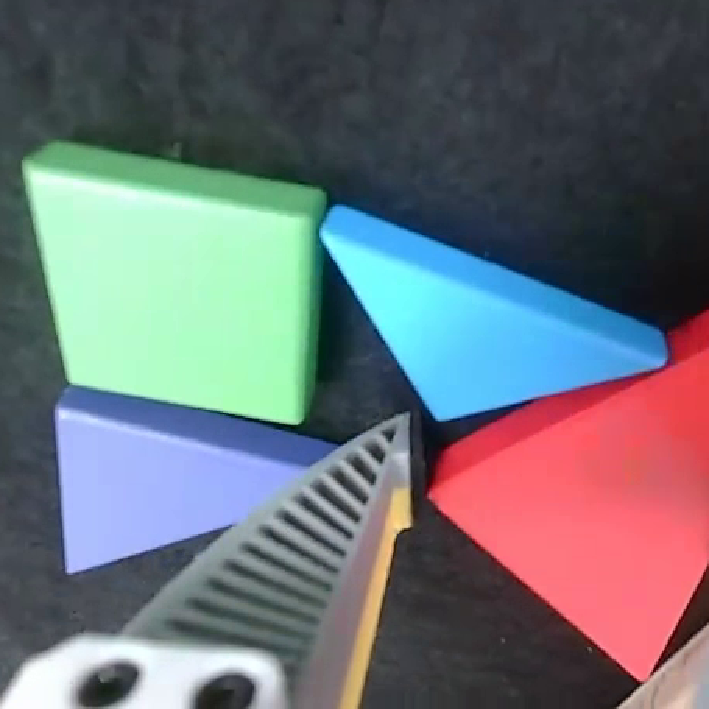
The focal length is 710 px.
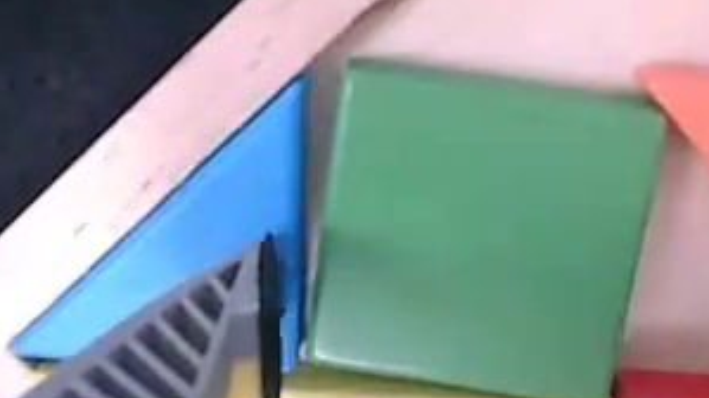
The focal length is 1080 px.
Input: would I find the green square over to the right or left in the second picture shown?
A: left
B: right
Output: B: right
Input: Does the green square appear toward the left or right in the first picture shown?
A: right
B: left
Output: B: left
